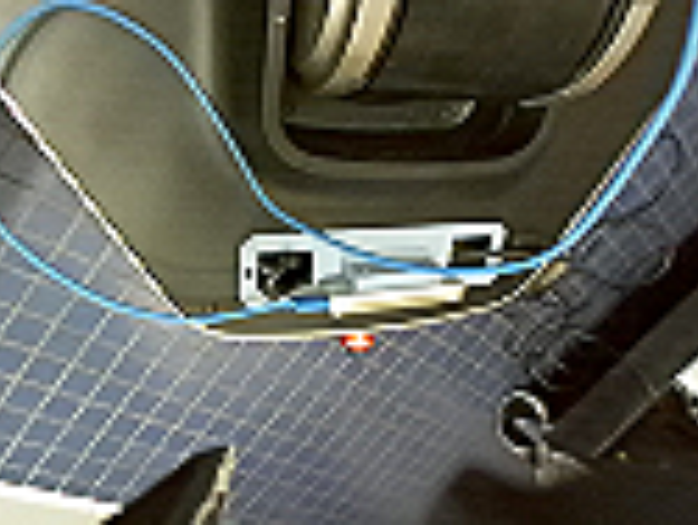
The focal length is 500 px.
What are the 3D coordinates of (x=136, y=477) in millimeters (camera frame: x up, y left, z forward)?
(-368, 363, 814)

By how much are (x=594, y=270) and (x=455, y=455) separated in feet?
1.712

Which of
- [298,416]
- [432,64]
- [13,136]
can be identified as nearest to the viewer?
[432,64]

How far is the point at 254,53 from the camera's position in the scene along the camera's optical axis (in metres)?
0.275

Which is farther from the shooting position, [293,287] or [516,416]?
[516,416]

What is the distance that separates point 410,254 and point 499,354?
30.72 inches

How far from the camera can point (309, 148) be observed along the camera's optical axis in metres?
0.314

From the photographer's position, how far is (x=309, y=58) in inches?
9.89

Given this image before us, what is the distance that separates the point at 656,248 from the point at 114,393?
1127 mm

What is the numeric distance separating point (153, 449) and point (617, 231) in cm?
98.5

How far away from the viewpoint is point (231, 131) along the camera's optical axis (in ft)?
0.967

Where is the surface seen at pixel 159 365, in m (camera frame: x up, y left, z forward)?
(-0.157, 0.289, 0.733)

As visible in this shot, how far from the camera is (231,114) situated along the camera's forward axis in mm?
290

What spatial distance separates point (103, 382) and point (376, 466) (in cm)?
63.1

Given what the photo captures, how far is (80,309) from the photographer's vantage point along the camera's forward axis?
642 mm

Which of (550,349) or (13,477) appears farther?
(550,349)

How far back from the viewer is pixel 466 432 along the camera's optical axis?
117.4cm

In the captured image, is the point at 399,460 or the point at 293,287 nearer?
the point at 293,287

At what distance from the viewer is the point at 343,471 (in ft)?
3.438

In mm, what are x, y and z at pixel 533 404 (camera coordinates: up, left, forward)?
(-321, -411, 1161)

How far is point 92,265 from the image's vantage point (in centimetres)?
62.2

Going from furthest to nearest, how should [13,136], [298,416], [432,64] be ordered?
[298,416]
[13,136]
[432,64]

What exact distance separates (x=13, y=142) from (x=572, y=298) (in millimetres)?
1044
